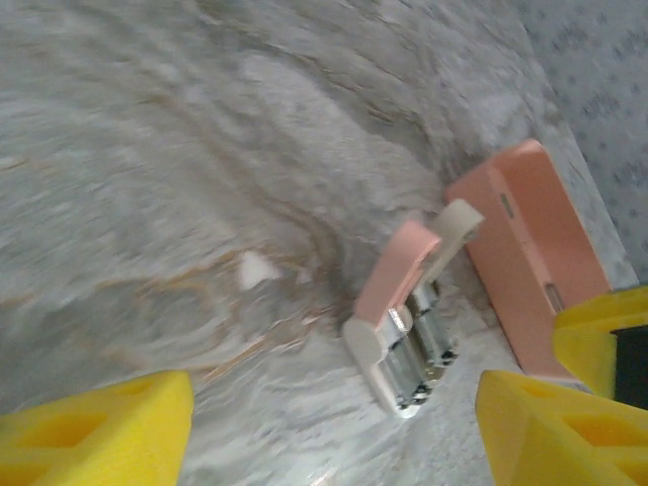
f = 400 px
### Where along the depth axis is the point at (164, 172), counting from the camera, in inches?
6.9 in

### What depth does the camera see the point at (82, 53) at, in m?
0.169 m

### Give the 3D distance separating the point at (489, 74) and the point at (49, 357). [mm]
480 mm

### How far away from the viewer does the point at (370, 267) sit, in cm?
23.8 cm

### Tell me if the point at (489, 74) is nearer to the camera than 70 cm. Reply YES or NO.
YES

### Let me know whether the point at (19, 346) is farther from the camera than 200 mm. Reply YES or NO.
NO

